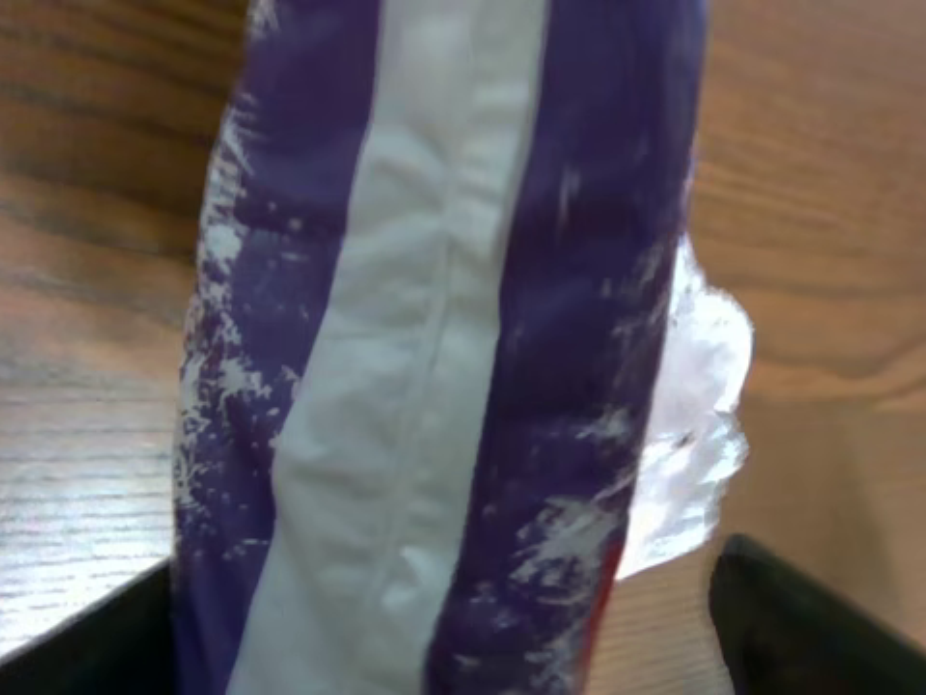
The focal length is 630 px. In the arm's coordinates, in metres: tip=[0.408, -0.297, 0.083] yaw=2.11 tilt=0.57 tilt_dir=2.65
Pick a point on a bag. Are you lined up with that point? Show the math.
Bag: pixel (450, 329)
Spot straight below the gripper: (313, 422)
Error right in the image ≈ -0.012 m, ignoring height (the point only appears right of the landing spot because of the viewpoint)
Error up in the image ≈ 0.040 m
Image right, in the arm's axes = (cos(yaw), sin(yaw)) = (cos(2.11), sin(2.11)) = (-0.513, 0.858)
Image up, in the arm's axes = (-sin(yaw), cos(yaw)) = (-0.858, -0.513)
Move = error right · image right + error up · image up = -0.012 · (-0.513, 0.858) + 0.040 · (-0.858, -0.513) = (-0.028, -0.031) m
Target = tip + move = (0.408, -0.297) + (-0.028, -0.031) = (0.380, -0.328) m
Length of the move = √((-0.028)² + (-0.031)²) = 0.042 m
Lined up (within 0.02 m)? 0.042 ≥ 0.02, so no
